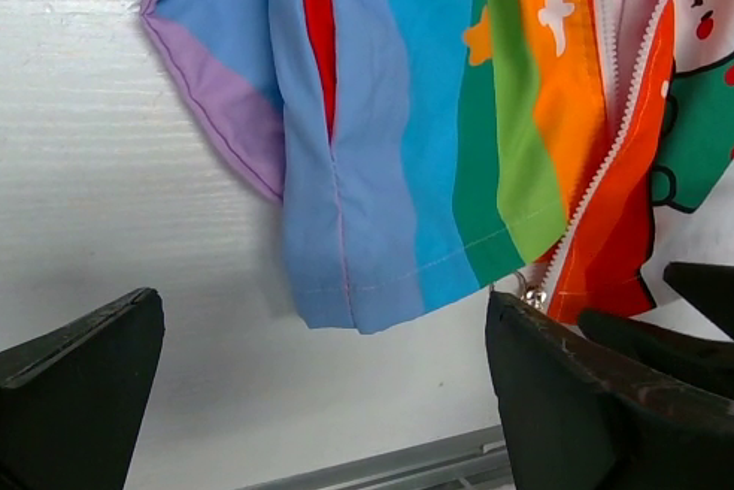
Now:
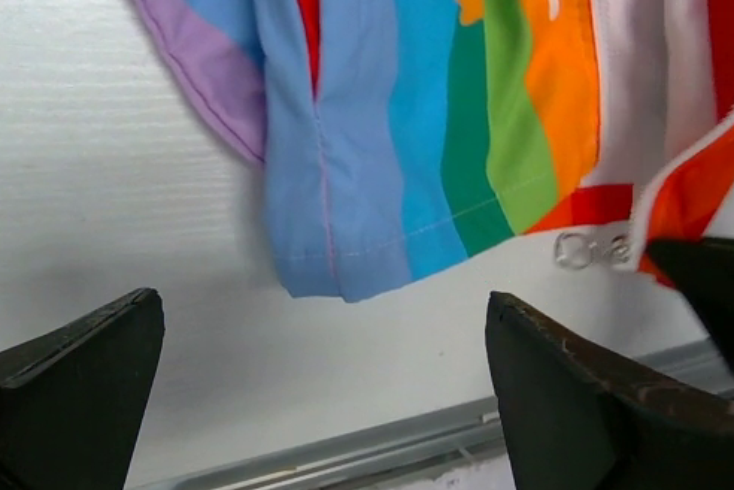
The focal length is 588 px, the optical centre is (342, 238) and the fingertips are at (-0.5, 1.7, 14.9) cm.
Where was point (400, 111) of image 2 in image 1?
[412, 149]
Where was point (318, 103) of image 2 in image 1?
[334, 146]
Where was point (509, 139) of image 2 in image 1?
[517, 171]
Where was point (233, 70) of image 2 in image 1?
[253, 112]
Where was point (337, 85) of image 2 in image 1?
[352, 129]
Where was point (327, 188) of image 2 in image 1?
[343, 226]
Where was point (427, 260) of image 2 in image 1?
[440, 291]
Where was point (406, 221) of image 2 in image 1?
[419, 255]
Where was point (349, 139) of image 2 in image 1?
[364, 178]
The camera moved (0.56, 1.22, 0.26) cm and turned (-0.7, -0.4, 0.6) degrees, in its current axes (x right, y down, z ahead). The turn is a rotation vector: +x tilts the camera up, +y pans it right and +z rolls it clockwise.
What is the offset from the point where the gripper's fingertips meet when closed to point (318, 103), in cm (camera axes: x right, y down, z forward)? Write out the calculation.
In image 1: (334, 146)
Lens distortion: small
Without the rotation = (334, 146) rotated by (0.7, 0.4, -0.6) degrees = (337, 139)
Shift in y = 139 - 103 = 36 px
Pixels from centre = 139 - 238 = -99 px
Depth = (focal length * move down - pixels from centre * move ahead) / shift = (588 * 1.22 - (-99) * 0.26) / 36 = (717.36 - (-25.74)) / 36 = 743.1 / 36 = 20.6 cm
Right of the camera = (x - centre x) * depth / focal length = (318 - 342) * 20.6 / 588 = -0.8 cm
Down from the camera = (y - centre y) * depth / focal length = (103 - 238) * 20.6 / 588 = -4.7 cm
From the fingertips = (right, down, depth) - fingertips = (-0.8, -4.7, 20.6) - (-0.5, 1.7, 14.9) = (-0.3, -6.4, 5.7) cm
Is that point where the fingertips would close? no
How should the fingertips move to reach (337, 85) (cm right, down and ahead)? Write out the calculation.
In image 1: (352, 129)
Lens distortion: small
Without the rotation = (352, 129) rotated by (0.7, 0.4, -0.6) degrees = (355, 121)
Shift in y = 121 - 85 = 36 px
Pixels from centre = 121 - 238 = -117 px
Depth = (focal length * move down - pixels from centre * move ahead) / shift = (588 * 1.22 - (-117) * 0.26) / 36 = (717.36 - (-30.42)) / 36 = 747.78 / 36 = 20.8 cm
Right of the camera = (x - centre x) * depth / focal length = (337 - 342) * 20.8 / 588 = -0.2 cm
Down from the camera = (y - centre y) * depth / focal length = (85 - 238) * 20.8 / 588 = -5.4 cm
From the fingertips = (right, down, depth) - fingertips = (-0.2, -5.4, 20.8) - (-0.5, 1.7, 14.9) = (0.3, -7.1, 5.9) cm
Is that point where the fingertips would close? no
